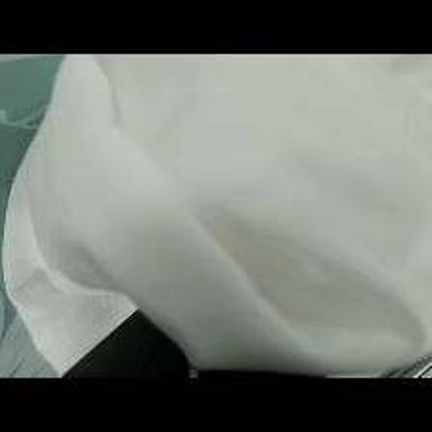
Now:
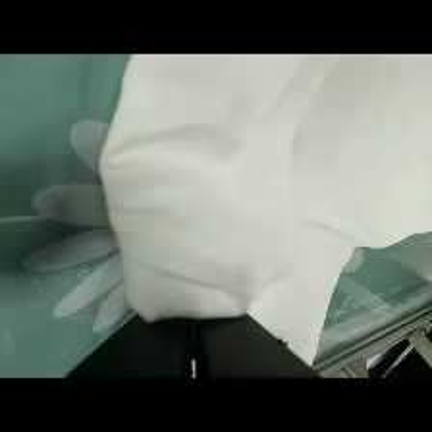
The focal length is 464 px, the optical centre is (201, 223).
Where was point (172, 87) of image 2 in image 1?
out of view
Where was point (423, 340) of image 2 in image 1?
out of view
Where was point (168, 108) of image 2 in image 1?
out of view
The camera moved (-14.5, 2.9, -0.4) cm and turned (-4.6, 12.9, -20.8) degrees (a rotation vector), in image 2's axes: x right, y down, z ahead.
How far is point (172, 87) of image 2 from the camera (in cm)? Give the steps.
Match in image 1: out of view, so can't triangulate
Depth ~ 12.5 cm
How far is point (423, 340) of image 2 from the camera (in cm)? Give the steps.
Match in image 1: out of view, so can't triangulate
Depth ~ 56.6 cm
